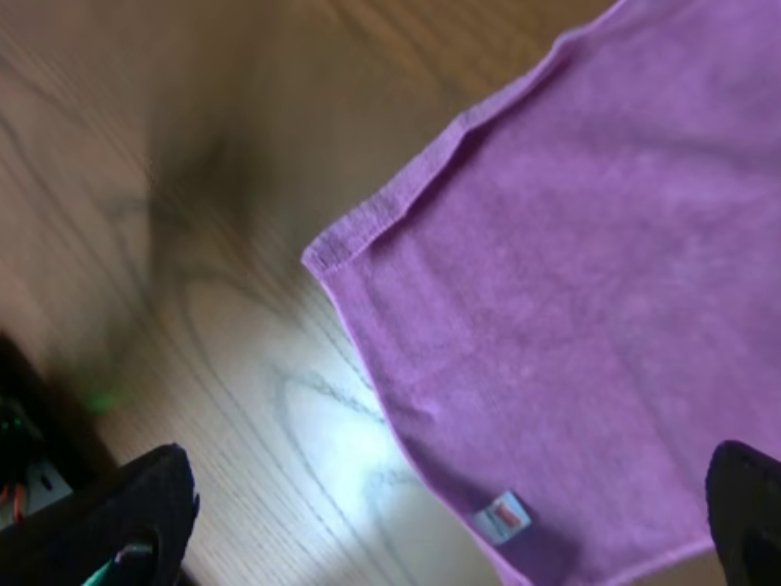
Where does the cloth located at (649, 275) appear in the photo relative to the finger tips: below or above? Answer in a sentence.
The cloth located at (649, 275) appears above the finger tips in the photo.
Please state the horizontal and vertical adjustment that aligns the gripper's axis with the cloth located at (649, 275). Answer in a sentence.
Move 112 millimeters to the right and 42 millimeters down.
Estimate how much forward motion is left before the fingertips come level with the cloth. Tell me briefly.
The cloth: 195 millimeters.
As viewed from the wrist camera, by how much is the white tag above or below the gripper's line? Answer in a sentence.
Moving 179 millimeters down aligns it.
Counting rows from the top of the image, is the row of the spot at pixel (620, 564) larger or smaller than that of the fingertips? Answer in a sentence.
The row number is larger for the spot at pixel (620, 564).
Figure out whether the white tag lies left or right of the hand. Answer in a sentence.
It's right for the white tag.
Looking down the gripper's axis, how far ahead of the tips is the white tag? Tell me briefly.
Looks like 152 millimeters.
